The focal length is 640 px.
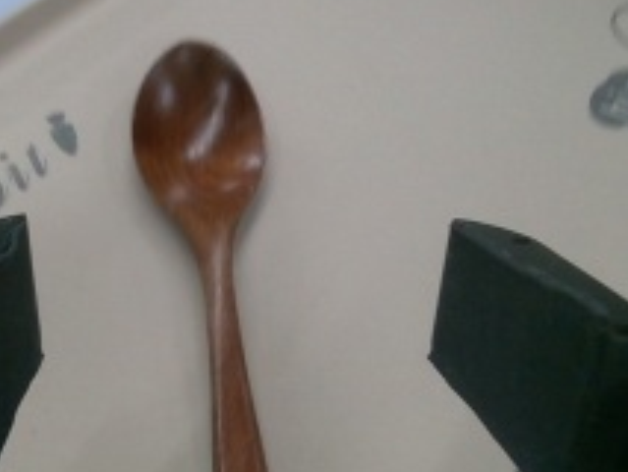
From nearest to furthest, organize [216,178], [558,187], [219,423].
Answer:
1. [219,423]
2. [216,178]
3. [558,187]

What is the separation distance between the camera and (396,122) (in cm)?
22.7

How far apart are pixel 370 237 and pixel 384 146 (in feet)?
0.123

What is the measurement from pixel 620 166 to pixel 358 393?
119 mm

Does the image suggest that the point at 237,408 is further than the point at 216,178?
No

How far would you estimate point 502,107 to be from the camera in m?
0.237

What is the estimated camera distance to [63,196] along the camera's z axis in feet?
0.635

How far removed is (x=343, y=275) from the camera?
0.624 feet

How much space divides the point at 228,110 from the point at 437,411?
0.356 ft

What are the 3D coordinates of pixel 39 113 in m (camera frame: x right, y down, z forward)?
(-0.094, -0.043, 0.211)

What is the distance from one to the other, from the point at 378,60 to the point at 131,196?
105 mm

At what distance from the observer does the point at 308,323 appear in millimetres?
180

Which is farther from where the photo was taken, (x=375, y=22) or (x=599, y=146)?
(x=375, y=22)

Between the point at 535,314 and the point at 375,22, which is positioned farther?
the point at 375,22

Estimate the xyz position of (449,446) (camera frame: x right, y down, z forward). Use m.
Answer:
(0.033, 0.053, 0.167)

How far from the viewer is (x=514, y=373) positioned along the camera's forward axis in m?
0.094

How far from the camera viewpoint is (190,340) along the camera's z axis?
172 mm

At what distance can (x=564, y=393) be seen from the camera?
8.5 centimetres

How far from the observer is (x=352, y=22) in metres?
0.254

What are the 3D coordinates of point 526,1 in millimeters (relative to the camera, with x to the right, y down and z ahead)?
(79, -90, 271)

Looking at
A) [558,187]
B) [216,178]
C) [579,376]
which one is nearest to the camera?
[579,376]

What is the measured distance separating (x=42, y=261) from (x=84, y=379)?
0.134ft

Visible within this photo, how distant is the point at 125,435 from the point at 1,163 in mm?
102
